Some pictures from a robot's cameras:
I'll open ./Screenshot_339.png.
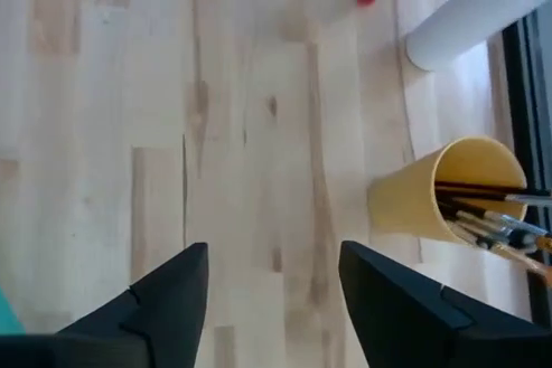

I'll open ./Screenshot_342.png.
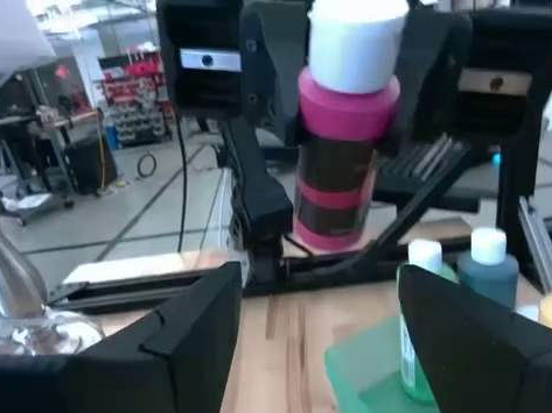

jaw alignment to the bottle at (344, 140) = 1 cm right / 4 cm up
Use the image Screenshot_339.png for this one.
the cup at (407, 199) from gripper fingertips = 21 cm
